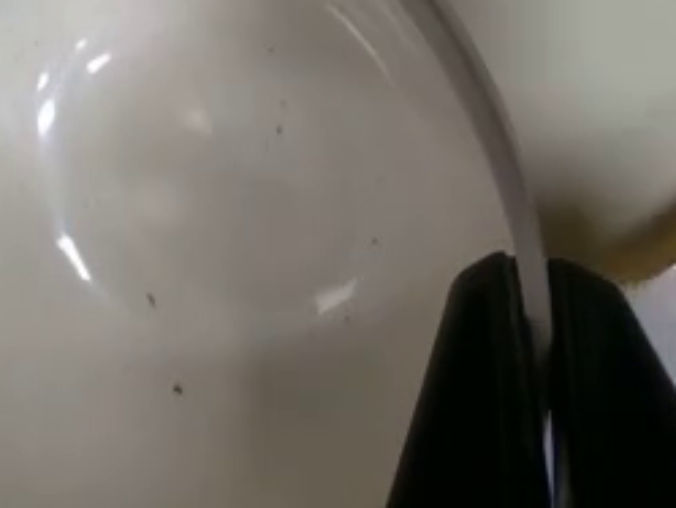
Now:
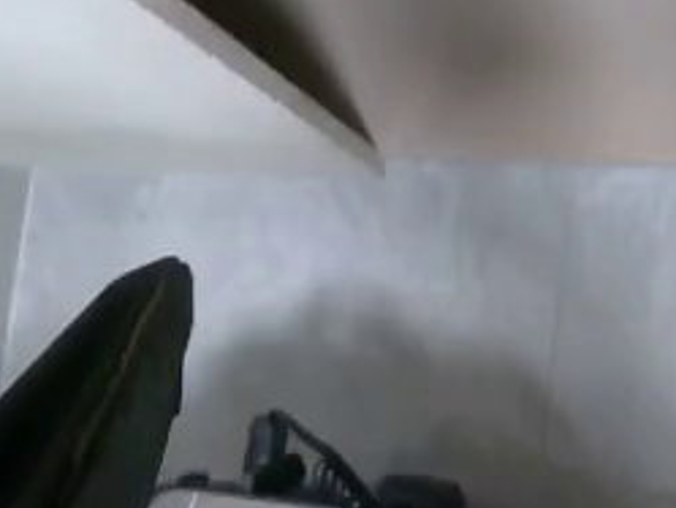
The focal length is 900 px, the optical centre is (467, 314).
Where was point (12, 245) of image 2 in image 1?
out of view
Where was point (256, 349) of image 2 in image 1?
out of view
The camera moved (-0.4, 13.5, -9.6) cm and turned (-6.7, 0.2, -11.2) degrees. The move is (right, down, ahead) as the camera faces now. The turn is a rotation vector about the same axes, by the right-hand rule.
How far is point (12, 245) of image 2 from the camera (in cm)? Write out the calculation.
Match in image 1: out of view, so can't triangulate
Depth by eye ≈ 91.7 cm
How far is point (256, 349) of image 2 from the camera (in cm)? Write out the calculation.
Match in image 1: out of view, so can't triangulate
Depth by eye ≈ 84.4 cm
